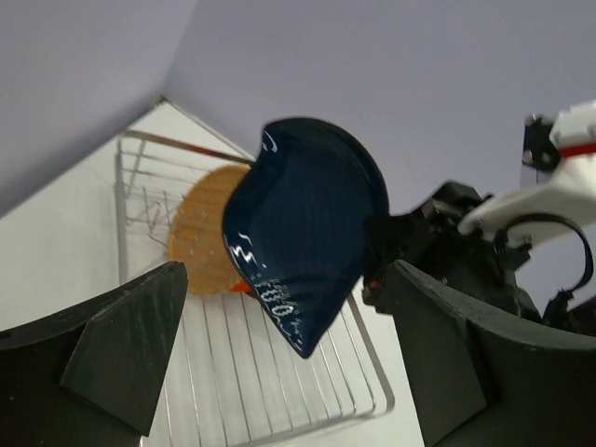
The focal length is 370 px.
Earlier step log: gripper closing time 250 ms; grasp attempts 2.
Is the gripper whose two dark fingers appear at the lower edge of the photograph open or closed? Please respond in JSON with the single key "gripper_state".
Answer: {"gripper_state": "open"}
Work out whether the spot at pixel column 542, row 429 or the blue plate at column 307, row 233 is the more distant one.
Answer: It's the blue plate at column 307, row 233.
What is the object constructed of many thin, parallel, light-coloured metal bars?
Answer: A wire dish rack
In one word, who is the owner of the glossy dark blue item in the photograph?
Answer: Indeterminable
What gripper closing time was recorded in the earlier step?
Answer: The recorded gripper closing time was 250 ms.
Where along the depth axis is the spot at pixel column 428, row 339, counting from the camera, in cm?
Answer: Depth: 10.5 centimeters.
Distance of the tan plate at column 209, row 228 from the lens, in cm?
Answer: It's about 48.0 centimeters away.
